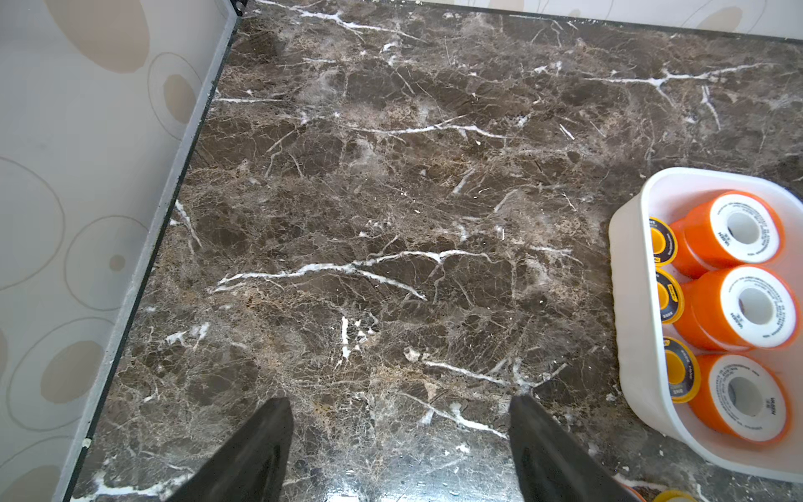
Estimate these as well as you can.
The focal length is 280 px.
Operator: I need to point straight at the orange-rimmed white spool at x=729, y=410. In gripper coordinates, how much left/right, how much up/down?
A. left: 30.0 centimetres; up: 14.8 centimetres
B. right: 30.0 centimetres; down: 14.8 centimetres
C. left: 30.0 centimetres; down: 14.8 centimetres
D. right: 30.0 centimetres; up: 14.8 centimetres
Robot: B. right: 30.0 centimetres; down: 14.8 centimetres
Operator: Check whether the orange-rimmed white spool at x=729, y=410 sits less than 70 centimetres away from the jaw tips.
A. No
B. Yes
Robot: B. Yes
